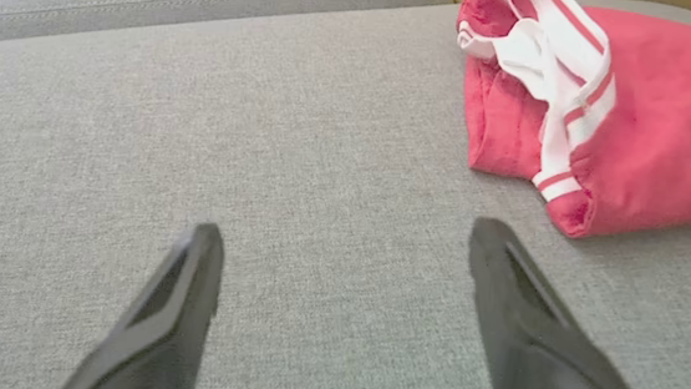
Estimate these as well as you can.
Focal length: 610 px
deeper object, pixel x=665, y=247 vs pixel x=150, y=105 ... Pixel x=150, y=105.
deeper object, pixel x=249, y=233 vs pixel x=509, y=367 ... Pixel x=249, y=233.
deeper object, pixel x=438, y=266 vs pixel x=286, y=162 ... Pixel x=286, y=162.
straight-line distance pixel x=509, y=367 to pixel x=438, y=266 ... 13.7cm.
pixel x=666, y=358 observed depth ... 19.4cm.
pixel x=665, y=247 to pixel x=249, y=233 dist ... 15.6cm.
